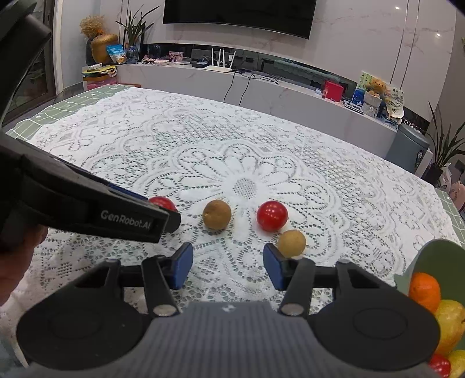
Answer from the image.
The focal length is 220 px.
**is the brown round fruit near x=217, y=211 farther from the camera than the grey bin near x=407, y=150 or closer? one word please**
Closer

**Seen from the wrist camera, is moving the yellow fruit near x=291, y=242 toward the brown round fruit near x=217, y=211 a move to the right or to the left?**
Left

**The spot occupied by the yellow fruit near x=291, y=242 is where the grey bin near x=407, y=150 needs to end up; what move in the camera's left/right, up/down and forward/back directions gets it there? Measure in cm.**
Left by 105.7 cm, down by 32.2 cm, back by 81.3 cm

**Considering only width, is the brown round fruit near x=217, y=211 narrow enough to pass between fingers opened to 4 cm?**
Yes

